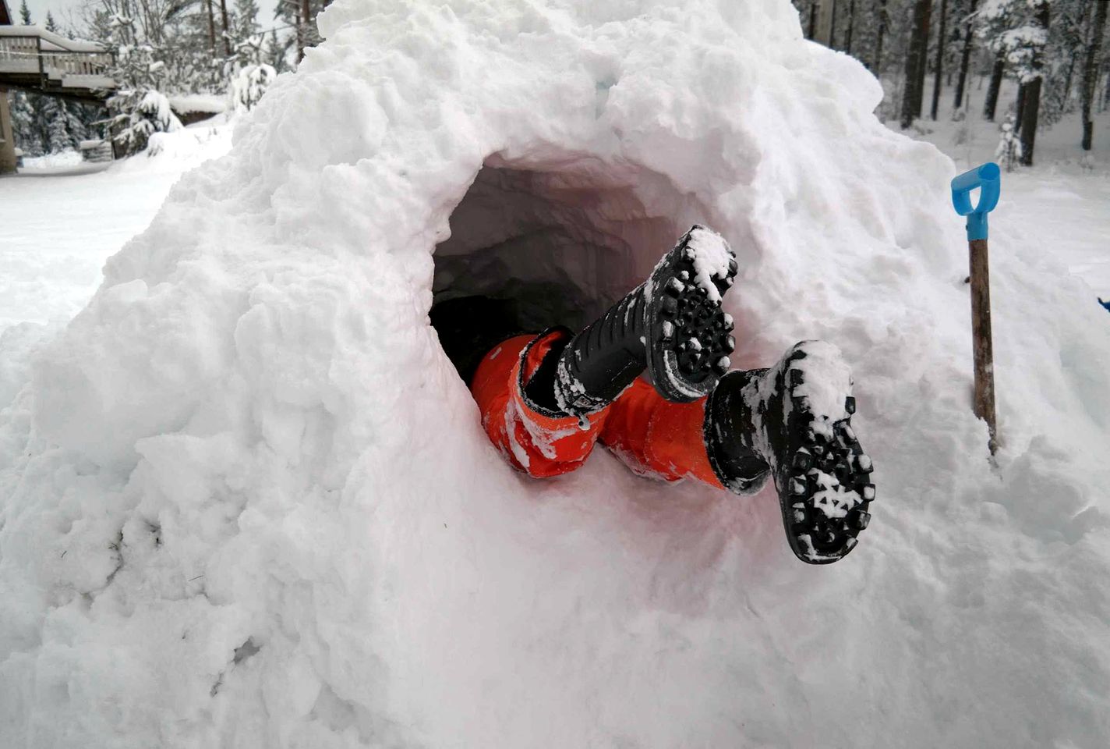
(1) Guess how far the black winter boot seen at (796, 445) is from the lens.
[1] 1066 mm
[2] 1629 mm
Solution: 1
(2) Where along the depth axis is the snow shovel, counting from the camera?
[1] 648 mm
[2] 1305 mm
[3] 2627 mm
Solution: 2
